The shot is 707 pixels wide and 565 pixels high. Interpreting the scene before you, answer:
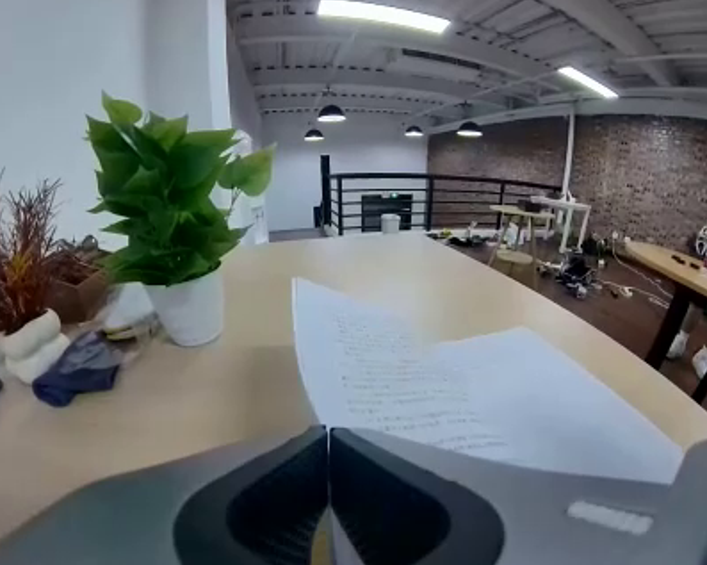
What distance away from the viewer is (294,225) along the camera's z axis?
5748 mm

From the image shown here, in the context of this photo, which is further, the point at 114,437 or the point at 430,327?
the point at 430,327

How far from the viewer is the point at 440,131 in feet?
20.242

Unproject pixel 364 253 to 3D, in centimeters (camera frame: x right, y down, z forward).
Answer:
(2.8, -7.4, 69.0)

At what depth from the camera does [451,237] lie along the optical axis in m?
3.889

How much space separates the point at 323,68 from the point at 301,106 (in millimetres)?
1161

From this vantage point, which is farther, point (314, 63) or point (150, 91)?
point (314, 63)

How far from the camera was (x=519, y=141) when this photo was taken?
16.085ft

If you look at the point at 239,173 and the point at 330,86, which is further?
the point at 330,86

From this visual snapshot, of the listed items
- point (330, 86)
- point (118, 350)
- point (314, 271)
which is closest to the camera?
point (118, 350)

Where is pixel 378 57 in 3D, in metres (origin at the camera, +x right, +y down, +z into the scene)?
(0.500, -3.756, 3.775)

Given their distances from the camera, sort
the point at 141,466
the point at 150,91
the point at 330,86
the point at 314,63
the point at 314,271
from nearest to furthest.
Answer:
the point at 141,466 < the point at 314,271 < the point at 150,91 < the point at 314,63 < the point at 330,86

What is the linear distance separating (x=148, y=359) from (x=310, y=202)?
5.772 meters

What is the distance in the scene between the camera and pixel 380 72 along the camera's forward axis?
14.563 feet

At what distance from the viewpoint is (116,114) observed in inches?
6.39

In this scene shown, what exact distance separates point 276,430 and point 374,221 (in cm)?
511.5

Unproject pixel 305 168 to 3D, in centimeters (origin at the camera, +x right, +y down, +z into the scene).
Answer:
(-101.4, -250.9, 554.6)

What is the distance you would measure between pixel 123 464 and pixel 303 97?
6623 mm

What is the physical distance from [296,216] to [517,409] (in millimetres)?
5891

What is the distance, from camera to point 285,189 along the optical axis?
5.554 metres

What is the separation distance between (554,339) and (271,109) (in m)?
6.434

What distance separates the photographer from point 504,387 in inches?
9.52

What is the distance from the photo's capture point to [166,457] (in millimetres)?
165
